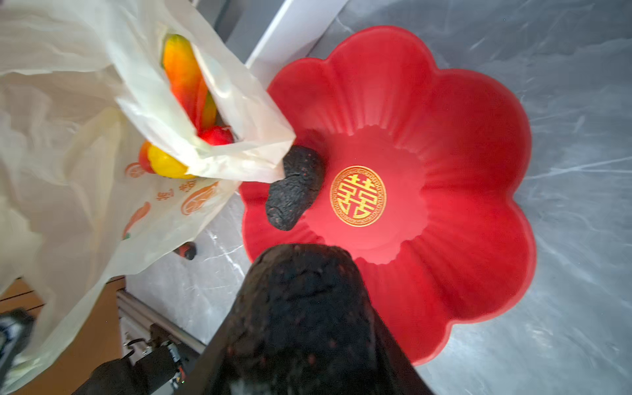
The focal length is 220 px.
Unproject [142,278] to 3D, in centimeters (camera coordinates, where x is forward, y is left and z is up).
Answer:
(54.0, 40.5, -20.0)

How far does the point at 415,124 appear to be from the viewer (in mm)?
189

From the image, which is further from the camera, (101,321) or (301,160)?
(101,321)

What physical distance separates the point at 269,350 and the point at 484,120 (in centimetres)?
16.9

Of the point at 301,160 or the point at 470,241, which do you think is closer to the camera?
the point at 470,241

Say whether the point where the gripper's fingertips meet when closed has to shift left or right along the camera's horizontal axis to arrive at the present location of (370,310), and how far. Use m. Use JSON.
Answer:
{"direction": "right", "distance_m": 0.021}

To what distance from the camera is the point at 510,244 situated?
0.448 feet

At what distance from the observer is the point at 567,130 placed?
15.2 cm

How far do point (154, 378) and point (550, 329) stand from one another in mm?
578

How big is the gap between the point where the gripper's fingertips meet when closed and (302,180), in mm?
132

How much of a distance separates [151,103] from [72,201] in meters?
0.275

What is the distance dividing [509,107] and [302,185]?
6.05 inches

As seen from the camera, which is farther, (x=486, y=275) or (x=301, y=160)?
(x=301, y=160)

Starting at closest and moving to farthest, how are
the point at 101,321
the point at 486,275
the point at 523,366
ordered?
the point at 486,275
the point at 523,366
the point at 101,321

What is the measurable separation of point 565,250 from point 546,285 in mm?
27

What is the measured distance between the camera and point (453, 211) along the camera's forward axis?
177mm

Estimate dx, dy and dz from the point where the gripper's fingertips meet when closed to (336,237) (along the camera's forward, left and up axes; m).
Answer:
(0.155, -0.033, 0.002)

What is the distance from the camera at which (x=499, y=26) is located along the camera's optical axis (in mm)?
166

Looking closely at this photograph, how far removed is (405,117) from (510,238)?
0.111 m

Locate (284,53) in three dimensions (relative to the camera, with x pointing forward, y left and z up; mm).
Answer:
(232, 25, 135)

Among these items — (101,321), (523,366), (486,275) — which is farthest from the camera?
(101,321)

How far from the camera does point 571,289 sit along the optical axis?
15.7cm

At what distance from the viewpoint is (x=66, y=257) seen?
0.850ft

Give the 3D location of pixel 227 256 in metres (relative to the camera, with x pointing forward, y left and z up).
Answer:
(0.358, 0.131, -0.098)

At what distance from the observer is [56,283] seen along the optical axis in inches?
9.49

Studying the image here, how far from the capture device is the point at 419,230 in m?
0.203

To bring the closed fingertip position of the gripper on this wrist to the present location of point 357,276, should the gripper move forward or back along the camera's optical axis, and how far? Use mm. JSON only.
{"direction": "back", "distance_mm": 20}
